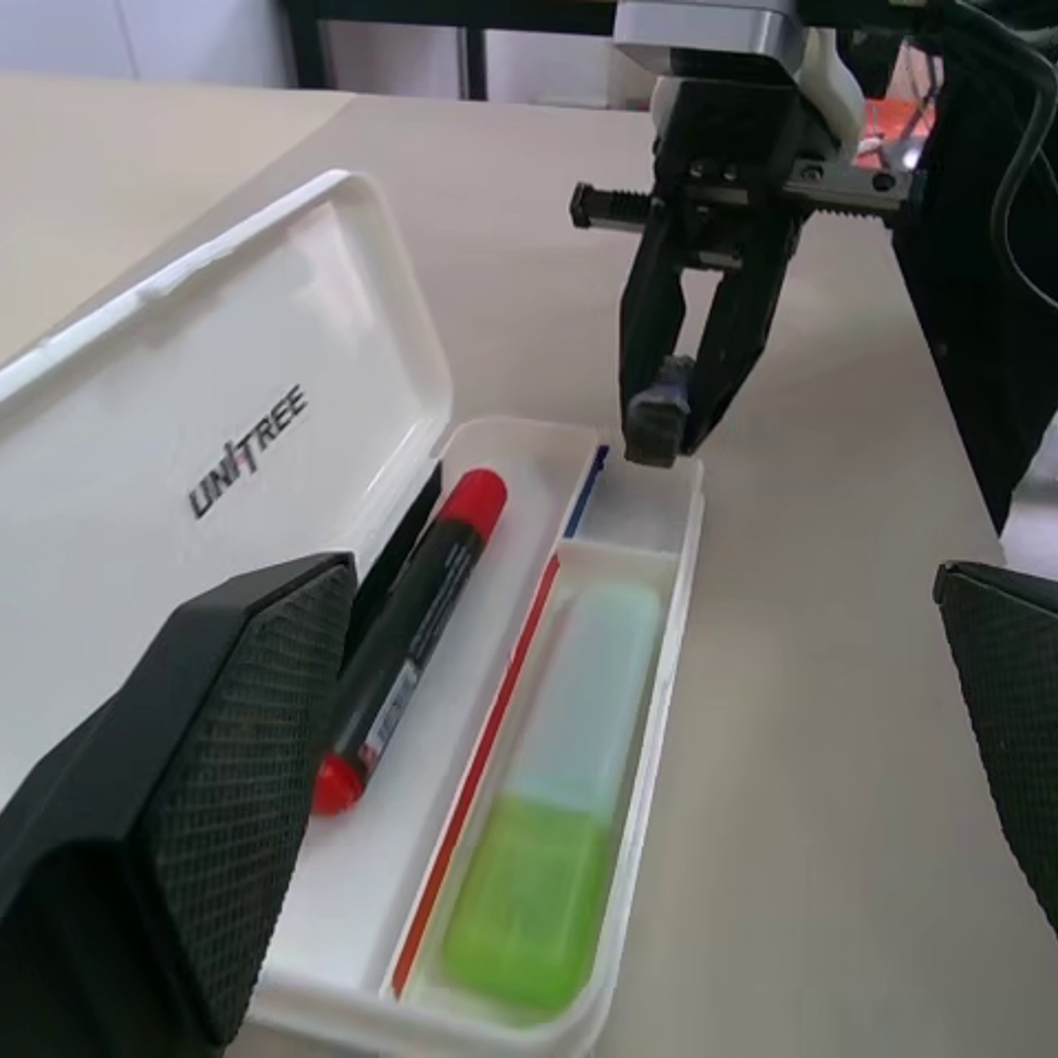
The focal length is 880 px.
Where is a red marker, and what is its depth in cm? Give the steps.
Location: (382, 673)
Edges: (373, 626), (428, 654)
Apparent size = sqrt((428 - 373)^2 + (654 - 626)^2) = 62 px
True size: about 1.6 cm
Distance from the camera = focal length * true size / apparent size = 880 * 1.6 / 62 = 22.7 cm
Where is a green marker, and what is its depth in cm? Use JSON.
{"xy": [525, 926], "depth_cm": 17.2}
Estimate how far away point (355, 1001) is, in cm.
15.9
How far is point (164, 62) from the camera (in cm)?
91.4
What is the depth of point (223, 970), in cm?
6.7
